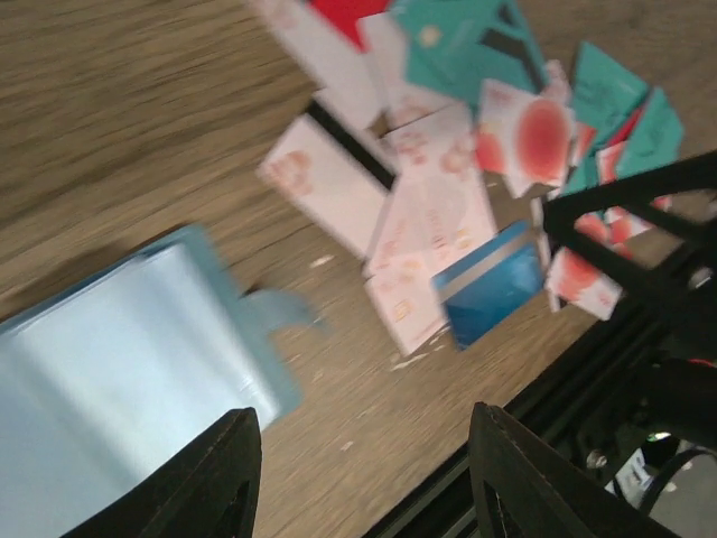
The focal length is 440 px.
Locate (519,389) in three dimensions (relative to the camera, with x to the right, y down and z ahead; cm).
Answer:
(11.1, 8.3, 31.1)

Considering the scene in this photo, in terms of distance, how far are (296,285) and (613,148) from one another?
26.2 cm

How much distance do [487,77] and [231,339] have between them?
0.212 m

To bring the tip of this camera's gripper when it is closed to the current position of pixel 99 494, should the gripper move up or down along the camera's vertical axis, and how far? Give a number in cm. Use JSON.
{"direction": "down", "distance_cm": 5.7}

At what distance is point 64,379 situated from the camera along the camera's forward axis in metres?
0.165

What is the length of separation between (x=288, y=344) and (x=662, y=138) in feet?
1.122

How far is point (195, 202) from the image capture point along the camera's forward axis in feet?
0.641

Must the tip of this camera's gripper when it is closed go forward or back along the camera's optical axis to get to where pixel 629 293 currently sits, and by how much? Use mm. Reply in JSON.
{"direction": "forward", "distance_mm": 57}

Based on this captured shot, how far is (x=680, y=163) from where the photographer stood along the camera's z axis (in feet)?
0.430

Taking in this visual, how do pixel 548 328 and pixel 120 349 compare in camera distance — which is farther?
pixel 548 328

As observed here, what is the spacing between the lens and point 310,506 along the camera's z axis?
0.239 m

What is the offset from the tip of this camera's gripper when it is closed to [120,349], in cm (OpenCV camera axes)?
(-9.8, -0.4, 7.9)

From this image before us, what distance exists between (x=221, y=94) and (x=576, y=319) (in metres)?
0.290

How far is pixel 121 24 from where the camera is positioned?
17.5cm

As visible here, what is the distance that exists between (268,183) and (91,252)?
8.1 centimetres

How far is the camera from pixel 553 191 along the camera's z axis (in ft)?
1.004

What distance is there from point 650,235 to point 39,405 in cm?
42.7

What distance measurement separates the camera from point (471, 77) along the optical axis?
25.9cm

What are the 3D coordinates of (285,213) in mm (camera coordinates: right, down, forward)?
(-38, -29, 216)

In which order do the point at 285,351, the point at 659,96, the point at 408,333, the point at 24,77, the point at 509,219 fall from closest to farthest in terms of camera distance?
1. the point at 24,77
2. the point at 285,351
3. the point at 408,333
4. the point at 509,219
5. the point at 659,96

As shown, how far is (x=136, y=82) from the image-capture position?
0.590ft

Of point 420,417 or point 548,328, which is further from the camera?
point 548,328

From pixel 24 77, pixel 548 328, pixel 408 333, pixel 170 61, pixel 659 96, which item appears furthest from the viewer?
pixel 659 96

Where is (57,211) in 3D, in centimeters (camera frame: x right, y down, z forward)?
(-12.0, -2.4, 17.1)

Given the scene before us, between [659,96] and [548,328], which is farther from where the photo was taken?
[659,96]

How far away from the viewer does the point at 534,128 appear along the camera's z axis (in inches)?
11.36

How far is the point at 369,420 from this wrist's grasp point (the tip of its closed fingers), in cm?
16.5
